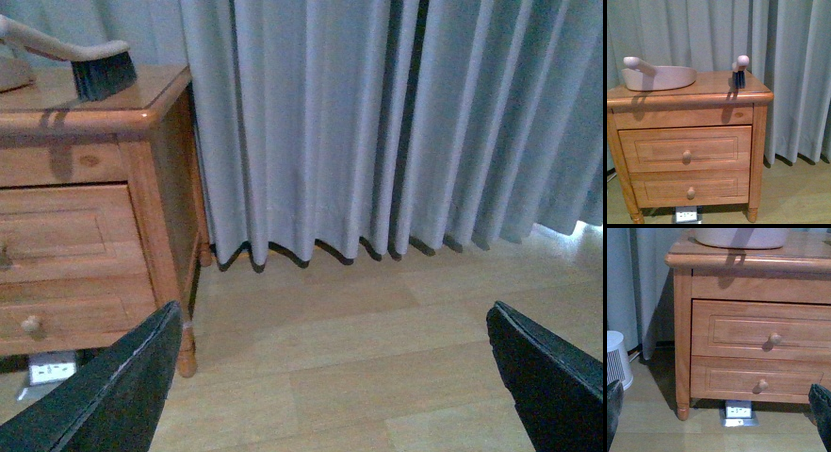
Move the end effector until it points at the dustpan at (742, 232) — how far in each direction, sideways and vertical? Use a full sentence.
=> Relative to where the gripper currently aims, the dustpan at (742, 232) lies 0.082 metres to the right and 0.026 metres up.
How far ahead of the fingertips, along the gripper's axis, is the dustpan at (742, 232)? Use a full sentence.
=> Along the gripper's pointing direction, the dustpan at (742, 232) lies ahead of the fingertips by 0.405 metres.
